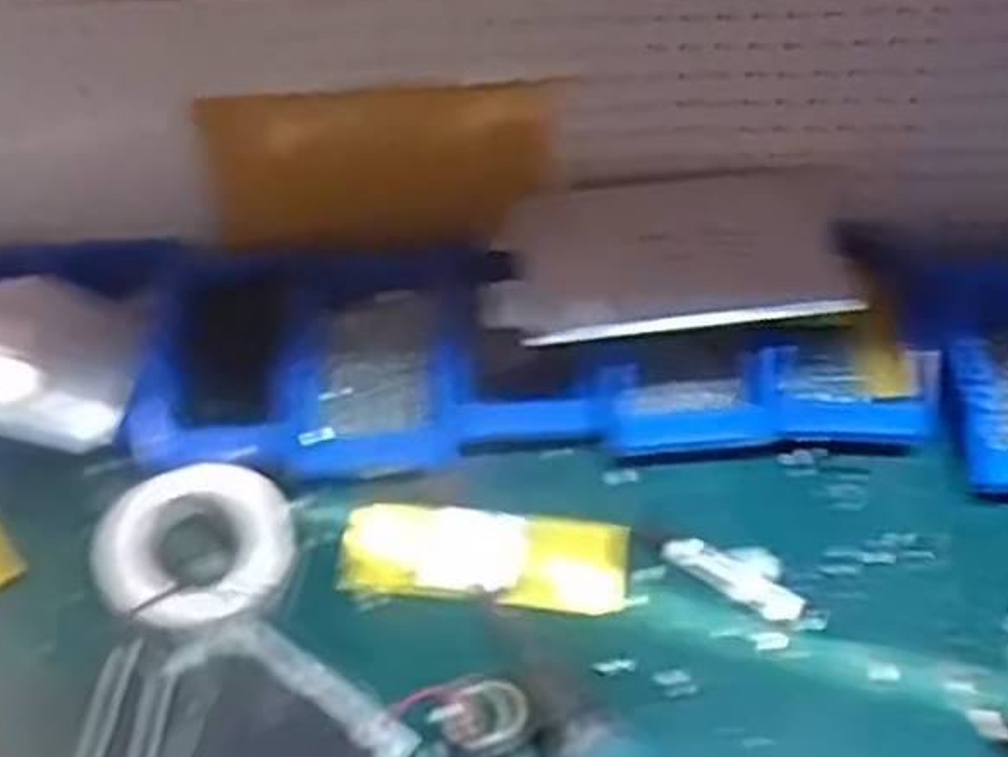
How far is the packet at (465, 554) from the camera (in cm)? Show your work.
Edge pixels: (340, 544), (629, 572)
Physical size ≈ 21.0 cm
Size in pixels = √((629 − 340)² + (572 − 544)²) = 290 px
Focal length ≈ 1170 px
Depth = focal length × physical size / size in pixels = 1170 × 21.0 / 290 = 84.7 cm
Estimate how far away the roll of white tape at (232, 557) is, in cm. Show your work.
Edge pixels: (90, 547), (296, 547)
Physical size ≈ 14.5 cm
Size in pixels = 296 − 90 = 206 px
Depth = focal length × physical size / size in pixels = 1170 × 14.5 / 206 = 82.4 cm
